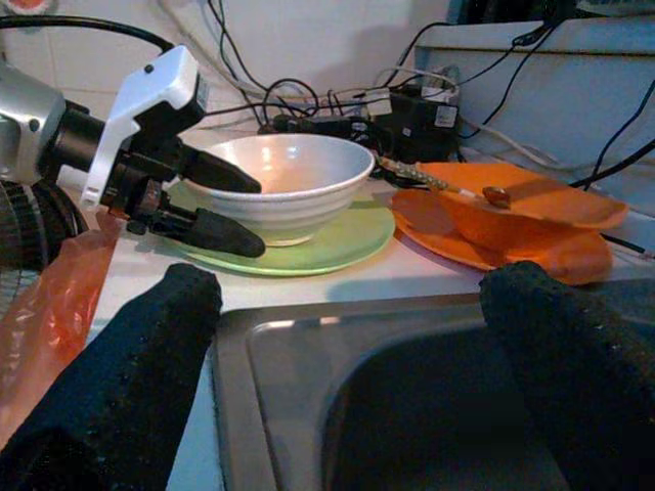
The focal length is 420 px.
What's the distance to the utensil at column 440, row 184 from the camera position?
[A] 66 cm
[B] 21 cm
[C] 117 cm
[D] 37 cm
[D] 37 cm
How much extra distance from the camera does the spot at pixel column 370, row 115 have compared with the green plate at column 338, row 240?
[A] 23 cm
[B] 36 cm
[B] 36 cm
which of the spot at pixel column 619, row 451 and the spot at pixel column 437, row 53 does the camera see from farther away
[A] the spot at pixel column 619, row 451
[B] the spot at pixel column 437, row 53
[B] the spot at pixel column 437, row 53
